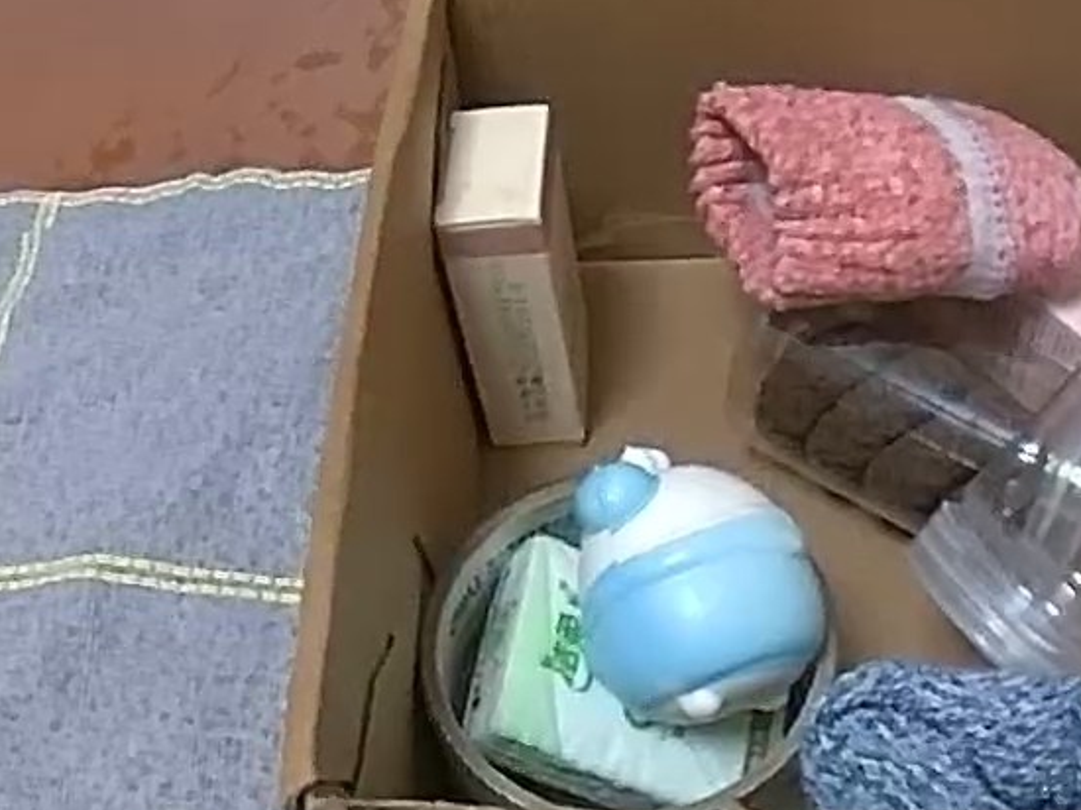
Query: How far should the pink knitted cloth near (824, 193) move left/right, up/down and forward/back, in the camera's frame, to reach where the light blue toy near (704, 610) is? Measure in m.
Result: Left by 0.025 metres, down by 0.085 metres, back by 0.046 metres.
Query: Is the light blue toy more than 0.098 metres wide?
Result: No.
